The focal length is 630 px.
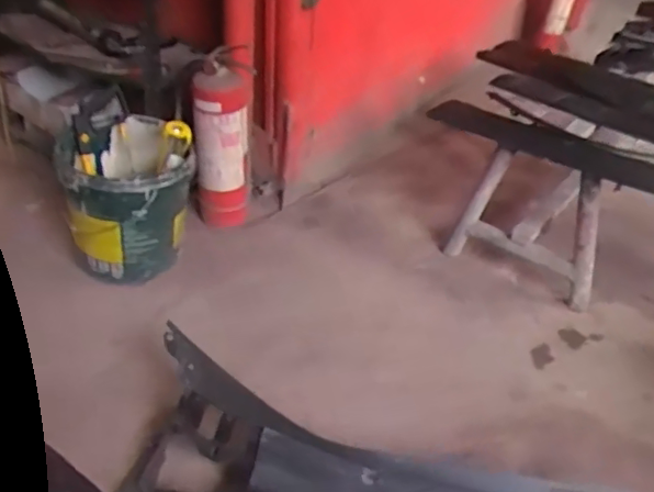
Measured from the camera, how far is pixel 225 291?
1.50 meters

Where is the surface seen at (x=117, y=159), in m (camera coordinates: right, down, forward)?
(-0.519, -0.214, 1.570)

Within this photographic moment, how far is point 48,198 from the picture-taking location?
1809 millimetres

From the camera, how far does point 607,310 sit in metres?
1.59

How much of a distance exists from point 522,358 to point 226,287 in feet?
2.33

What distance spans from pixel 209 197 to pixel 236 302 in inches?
14.97

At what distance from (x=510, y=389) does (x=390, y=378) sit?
10.20 inches

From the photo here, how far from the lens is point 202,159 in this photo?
1586 millimetres

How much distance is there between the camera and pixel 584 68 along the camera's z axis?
85.66 inches

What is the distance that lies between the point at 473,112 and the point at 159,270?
0.85m

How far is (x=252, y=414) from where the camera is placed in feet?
3.74

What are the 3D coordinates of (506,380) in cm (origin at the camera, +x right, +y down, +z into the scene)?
(39.1, 29.3, 137.8)

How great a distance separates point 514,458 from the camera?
1.17 metres

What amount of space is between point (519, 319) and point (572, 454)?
1.339 feet

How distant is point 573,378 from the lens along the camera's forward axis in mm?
1373

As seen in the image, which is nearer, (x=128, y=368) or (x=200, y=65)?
(x=128, y=368)

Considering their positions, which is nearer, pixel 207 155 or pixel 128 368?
pixel 128 368

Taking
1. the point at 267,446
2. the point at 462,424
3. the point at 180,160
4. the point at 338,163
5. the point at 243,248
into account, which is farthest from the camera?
the point at 338,163

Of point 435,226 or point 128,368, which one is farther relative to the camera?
point 435,226

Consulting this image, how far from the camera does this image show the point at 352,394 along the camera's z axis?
131.3cm

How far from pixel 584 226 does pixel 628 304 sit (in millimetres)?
293

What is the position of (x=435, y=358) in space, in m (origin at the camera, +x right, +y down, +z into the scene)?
(0.243, 0.253, 1.423)

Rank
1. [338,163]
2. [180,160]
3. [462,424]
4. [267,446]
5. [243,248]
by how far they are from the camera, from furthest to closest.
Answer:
[338,163]
[243,248]
[180,160]
[462,424]
[267,446]
